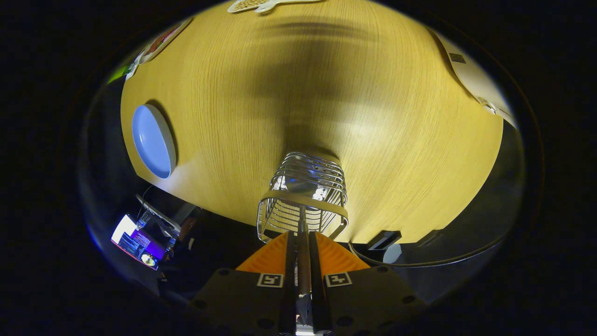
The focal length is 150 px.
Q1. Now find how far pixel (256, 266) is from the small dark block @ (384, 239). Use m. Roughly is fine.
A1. 0.31 m.

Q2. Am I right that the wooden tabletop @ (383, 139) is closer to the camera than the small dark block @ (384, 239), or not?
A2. Yes.

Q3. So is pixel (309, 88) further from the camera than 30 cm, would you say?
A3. No.

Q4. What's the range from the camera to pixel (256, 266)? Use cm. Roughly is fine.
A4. 8 cm.

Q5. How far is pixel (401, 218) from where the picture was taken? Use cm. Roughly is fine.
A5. 24 cm.

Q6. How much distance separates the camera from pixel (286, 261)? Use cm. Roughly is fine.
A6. 9 cm.

